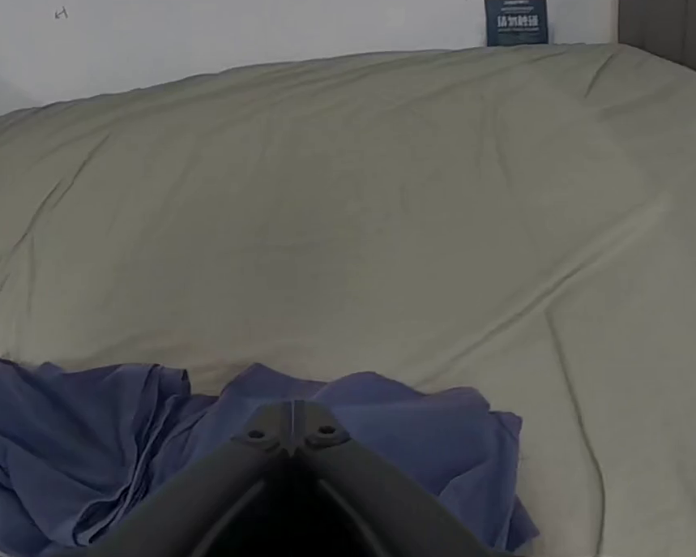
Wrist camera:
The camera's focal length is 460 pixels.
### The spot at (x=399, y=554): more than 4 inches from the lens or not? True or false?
False.

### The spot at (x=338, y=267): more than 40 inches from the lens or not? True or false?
False.

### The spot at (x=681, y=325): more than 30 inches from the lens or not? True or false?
False.

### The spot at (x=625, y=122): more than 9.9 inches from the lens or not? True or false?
True.

